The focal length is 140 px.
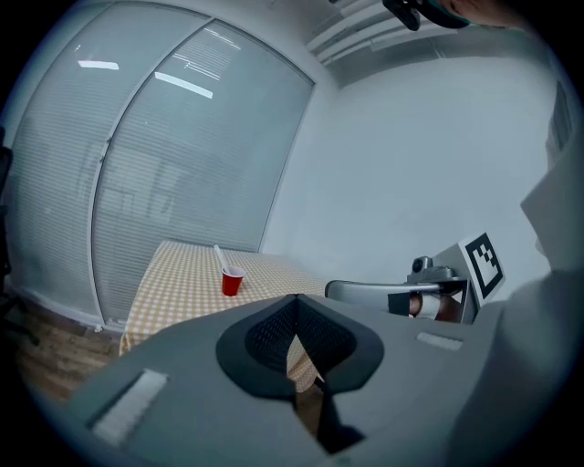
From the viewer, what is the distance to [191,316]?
0.240 meters

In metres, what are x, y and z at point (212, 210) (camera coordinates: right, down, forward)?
(-0.477, -0.124, 0.735)

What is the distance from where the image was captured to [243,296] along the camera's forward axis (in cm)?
39.7

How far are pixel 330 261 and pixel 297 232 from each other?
32.8 cm

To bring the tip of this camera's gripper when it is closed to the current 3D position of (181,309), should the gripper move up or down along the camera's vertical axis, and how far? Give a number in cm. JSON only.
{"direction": "down", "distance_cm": 13.0}

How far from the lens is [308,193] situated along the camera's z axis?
0.986 m

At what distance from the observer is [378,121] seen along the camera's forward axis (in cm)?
65.8

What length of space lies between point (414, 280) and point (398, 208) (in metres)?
0.592

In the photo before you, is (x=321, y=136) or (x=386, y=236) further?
(x=321, y=136)

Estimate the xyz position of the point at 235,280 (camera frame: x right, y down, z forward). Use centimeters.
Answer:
(-16.9, 14.5, 37.5)

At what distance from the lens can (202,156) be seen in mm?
632

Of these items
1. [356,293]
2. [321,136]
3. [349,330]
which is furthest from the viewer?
[321,136]

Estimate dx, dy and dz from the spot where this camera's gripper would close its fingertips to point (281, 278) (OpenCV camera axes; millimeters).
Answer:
(-65, 175, 529)

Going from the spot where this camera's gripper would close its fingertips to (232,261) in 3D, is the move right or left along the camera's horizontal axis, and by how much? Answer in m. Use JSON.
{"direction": "left", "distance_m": 0.316}

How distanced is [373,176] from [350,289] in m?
0.765

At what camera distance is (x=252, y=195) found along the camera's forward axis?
87.0 centimetres

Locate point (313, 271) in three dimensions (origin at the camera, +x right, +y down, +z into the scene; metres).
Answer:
(0.127, 0.257, 0.853)

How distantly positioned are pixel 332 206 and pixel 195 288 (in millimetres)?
789

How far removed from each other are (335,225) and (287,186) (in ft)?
1.532

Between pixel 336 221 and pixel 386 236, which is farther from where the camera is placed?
pixel 336 221

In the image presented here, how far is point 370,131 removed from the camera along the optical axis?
693mm

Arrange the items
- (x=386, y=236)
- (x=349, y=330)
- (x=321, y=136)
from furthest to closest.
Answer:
(x=321, y=136) > (x=386, y=236) > (x=349, y=330)

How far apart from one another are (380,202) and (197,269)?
878 millimetres

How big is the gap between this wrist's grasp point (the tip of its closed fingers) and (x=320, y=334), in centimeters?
4.0

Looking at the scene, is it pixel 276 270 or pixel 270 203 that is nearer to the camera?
pixel 276 270

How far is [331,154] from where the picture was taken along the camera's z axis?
87.6cm

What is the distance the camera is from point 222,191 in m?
0.750
